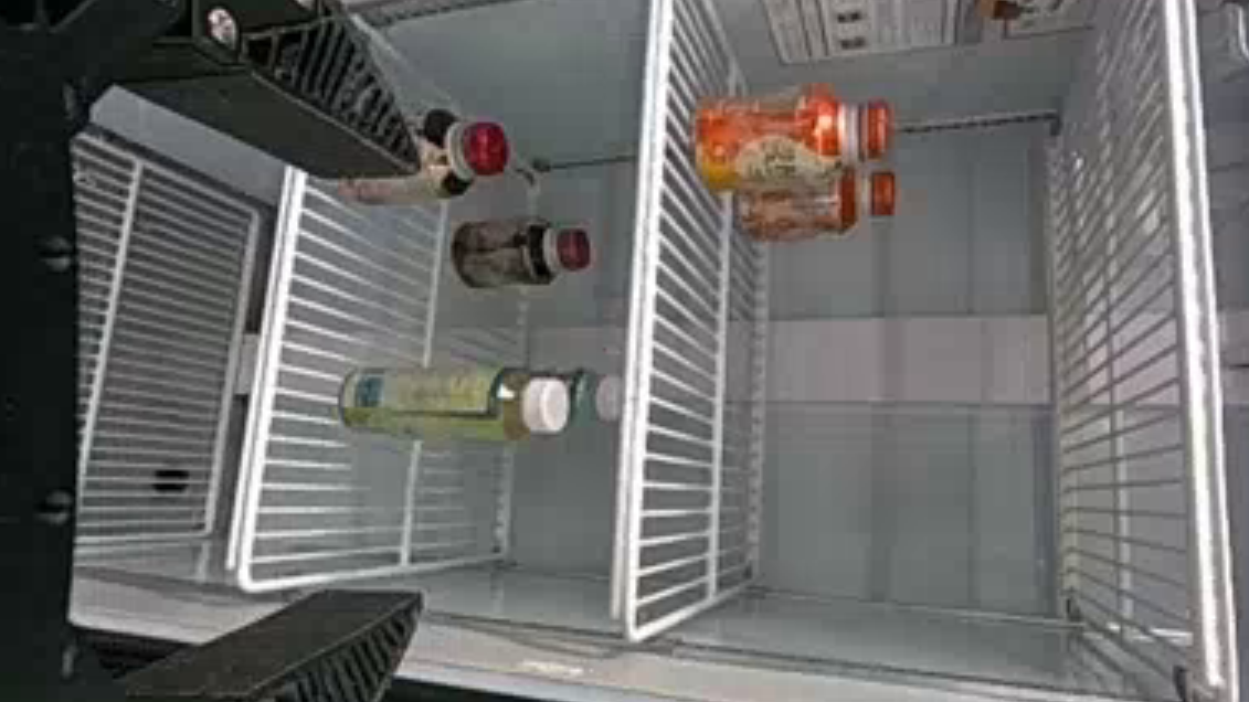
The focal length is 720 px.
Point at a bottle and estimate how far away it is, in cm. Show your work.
Position in the image: (485, 405)
Edges: (453, 372), (453, 435)
Size in pixels = 435 - 372 = 63 px
True size ≈ 4.7 cm
Distance = focal length × true size / size in pixels = 720 × 4.7 / 63 = 53.7 cm
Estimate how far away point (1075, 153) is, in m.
0.599
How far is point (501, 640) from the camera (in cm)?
41.0
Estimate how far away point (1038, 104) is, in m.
0.664
